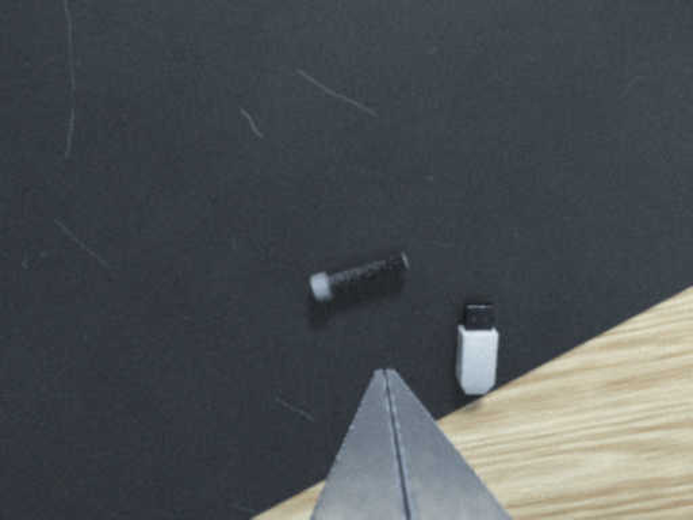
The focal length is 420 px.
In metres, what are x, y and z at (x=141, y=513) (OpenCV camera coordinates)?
(-0.113, 0.140, 0.232)

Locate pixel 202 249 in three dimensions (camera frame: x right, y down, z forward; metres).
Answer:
(-0.065, -0.005, 0.190)

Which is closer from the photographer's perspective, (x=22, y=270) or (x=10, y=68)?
(x=10, y=68)

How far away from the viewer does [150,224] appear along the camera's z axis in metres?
0.19

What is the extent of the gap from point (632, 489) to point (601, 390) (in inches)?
2.51

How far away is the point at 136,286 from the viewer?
0.20m

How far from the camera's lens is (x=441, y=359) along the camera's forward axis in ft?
0.66

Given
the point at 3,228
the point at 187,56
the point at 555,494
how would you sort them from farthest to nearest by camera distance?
the point at 555,494, the point at 3,228, the point at 187,56

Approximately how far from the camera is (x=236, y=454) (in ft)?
0.72

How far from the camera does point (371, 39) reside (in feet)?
0.54

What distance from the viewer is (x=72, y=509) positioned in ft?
0.76

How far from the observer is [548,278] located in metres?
0.19

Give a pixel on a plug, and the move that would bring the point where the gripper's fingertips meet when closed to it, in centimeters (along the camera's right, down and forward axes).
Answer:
(477, 348), offset (4.5, -0.2, 4.1)

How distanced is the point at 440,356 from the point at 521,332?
0.04 meters

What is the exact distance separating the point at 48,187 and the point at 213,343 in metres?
0.10

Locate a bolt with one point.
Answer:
(353, 276)

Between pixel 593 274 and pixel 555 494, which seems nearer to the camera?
pixel 593 274

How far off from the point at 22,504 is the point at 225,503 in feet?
0.37

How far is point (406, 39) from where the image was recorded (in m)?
0.16
